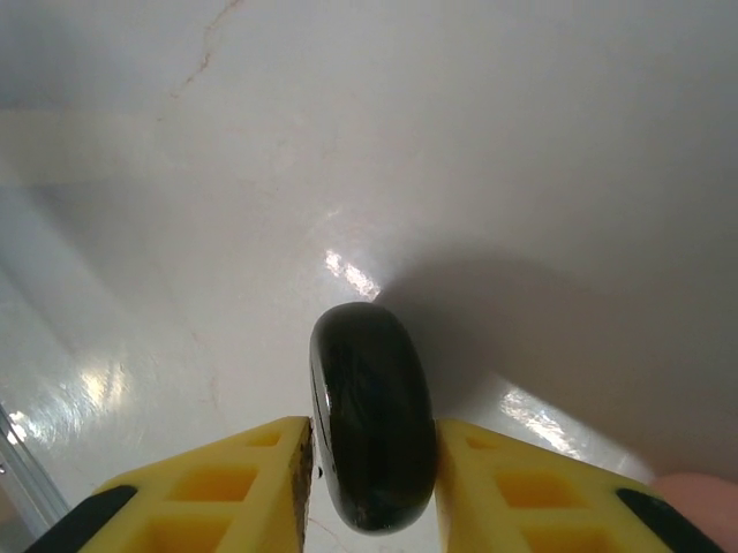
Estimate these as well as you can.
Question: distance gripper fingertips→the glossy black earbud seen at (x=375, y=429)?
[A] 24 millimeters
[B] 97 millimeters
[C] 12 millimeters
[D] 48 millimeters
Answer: [C]

